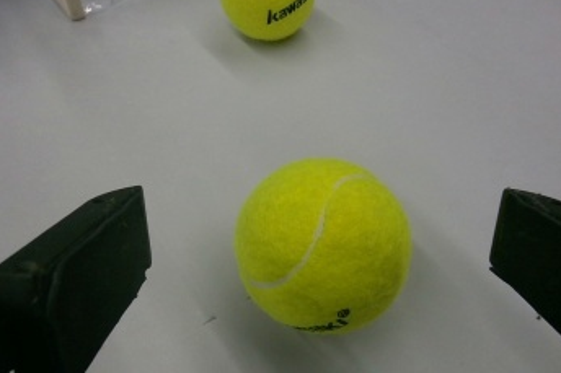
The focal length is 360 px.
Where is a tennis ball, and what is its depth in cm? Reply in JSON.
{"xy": [322, 232], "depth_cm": 11.0}
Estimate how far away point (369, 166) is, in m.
0.202
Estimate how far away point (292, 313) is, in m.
0.115
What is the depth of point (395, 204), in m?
0.124
